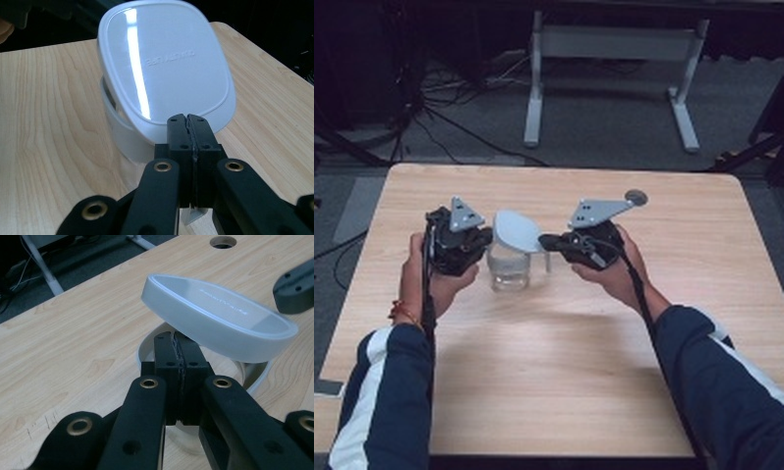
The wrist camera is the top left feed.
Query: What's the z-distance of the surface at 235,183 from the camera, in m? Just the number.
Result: 0.062
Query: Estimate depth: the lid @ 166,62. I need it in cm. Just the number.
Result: 13.2
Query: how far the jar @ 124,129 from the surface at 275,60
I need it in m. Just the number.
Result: 0.363
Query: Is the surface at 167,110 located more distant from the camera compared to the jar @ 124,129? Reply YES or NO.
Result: NO
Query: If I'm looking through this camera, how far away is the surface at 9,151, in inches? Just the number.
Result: 9.2
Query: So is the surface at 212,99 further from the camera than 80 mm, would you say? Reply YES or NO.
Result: YES
